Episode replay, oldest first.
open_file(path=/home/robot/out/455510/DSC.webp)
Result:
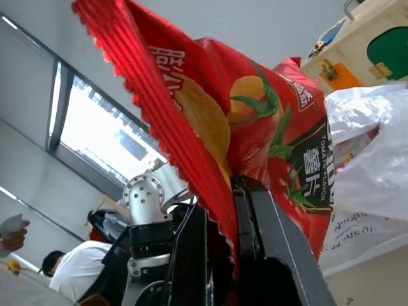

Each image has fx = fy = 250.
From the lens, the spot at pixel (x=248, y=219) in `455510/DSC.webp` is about 0.068 meters away.
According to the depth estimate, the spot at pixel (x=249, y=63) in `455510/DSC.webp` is 0.086 meters from the camera.
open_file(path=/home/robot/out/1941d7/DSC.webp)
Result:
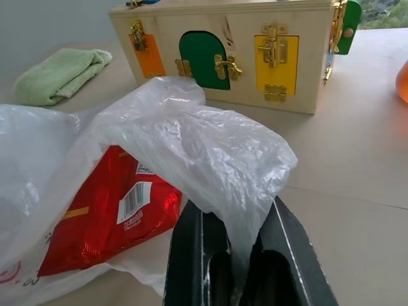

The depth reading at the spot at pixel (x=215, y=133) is 0.082 meters.
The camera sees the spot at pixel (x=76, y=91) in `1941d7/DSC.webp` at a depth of 0.455 meters.
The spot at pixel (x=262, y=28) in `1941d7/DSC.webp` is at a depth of 0.237 meters.
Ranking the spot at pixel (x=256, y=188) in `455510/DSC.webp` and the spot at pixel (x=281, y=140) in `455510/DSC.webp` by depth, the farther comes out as the spot at pixel (x=281, y=140) in `455510/DSC.webp`.
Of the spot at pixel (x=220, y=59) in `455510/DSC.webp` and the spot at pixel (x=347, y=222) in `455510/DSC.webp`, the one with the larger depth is the spot at pixel (x=347, y=222) in `455510/DSC.webp`.
